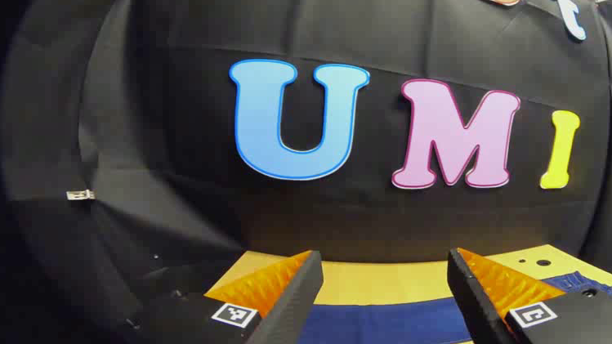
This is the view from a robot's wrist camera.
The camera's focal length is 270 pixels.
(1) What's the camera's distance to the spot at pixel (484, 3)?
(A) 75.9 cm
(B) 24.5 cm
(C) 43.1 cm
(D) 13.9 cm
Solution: C
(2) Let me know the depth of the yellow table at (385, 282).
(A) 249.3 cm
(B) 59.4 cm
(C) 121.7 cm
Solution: B
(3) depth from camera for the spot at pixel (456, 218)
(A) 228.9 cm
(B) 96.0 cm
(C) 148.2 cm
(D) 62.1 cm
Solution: D
